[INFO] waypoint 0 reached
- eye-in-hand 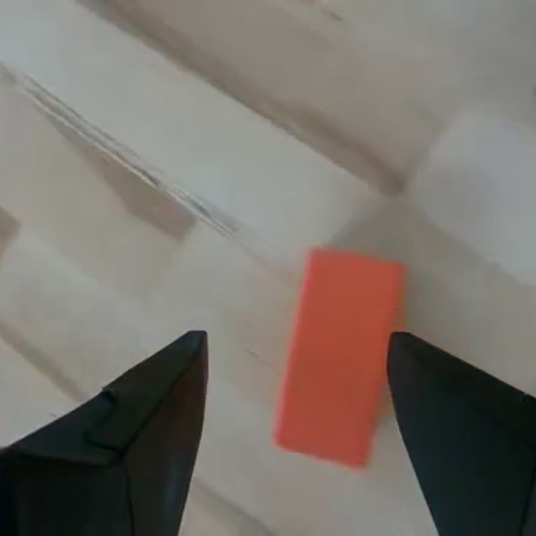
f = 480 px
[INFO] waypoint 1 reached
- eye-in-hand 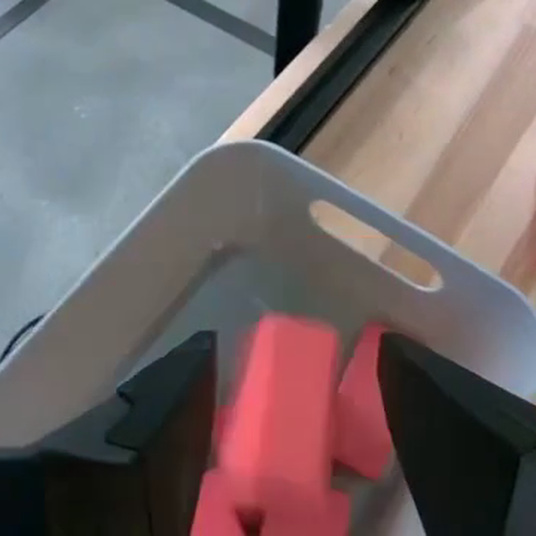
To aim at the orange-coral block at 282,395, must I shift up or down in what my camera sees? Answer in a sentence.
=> The answer is down.
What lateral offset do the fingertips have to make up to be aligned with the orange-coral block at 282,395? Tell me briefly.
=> Probably 0.1 in left.
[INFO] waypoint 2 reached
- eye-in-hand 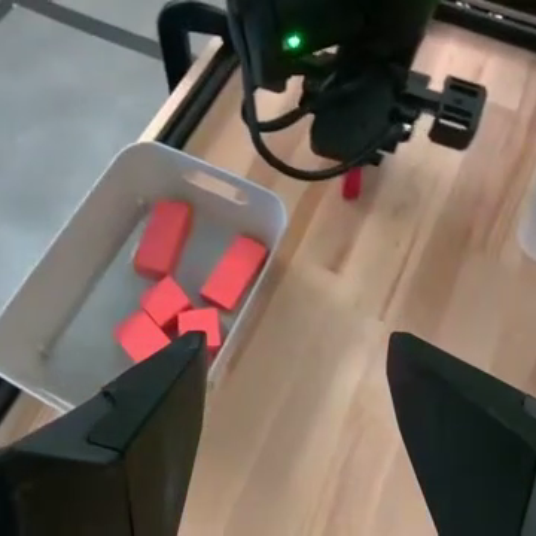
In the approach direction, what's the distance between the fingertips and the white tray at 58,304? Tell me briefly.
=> Close to 9.3 in.
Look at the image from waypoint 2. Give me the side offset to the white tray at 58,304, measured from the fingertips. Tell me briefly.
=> Estimate: 6.5 in left.
